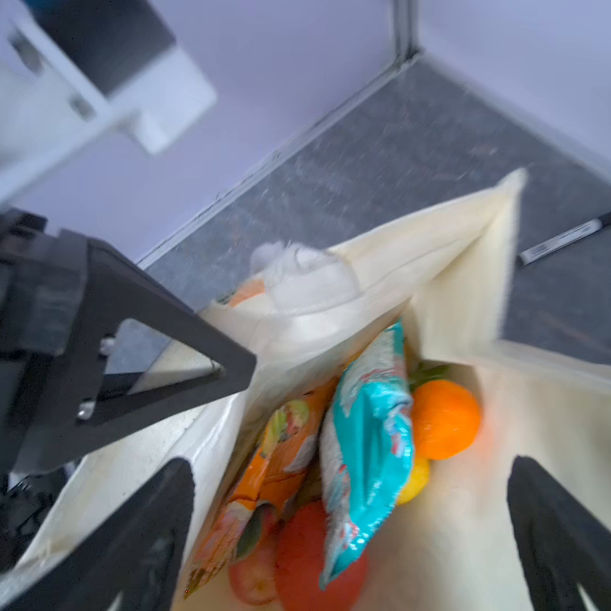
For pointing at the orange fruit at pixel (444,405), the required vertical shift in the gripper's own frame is down.
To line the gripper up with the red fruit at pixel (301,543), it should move 3.4 centimeters left and 21.5 centimeters down.
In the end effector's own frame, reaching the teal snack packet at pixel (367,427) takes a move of 1.5 centimeters right, 12.1 centimeters down and 12.1 centimeters forward.
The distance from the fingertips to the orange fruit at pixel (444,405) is 22.3 centimeters.
